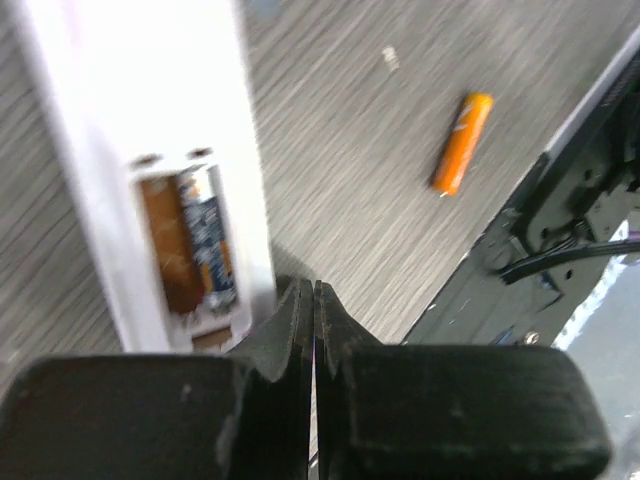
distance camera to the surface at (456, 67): 16cm
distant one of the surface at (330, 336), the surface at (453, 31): The surface at (453, 31)
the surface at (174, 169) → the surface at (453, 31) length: 12cm
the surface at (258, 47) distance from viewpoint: 12cm
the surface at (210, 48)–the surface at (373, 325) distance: 12cm
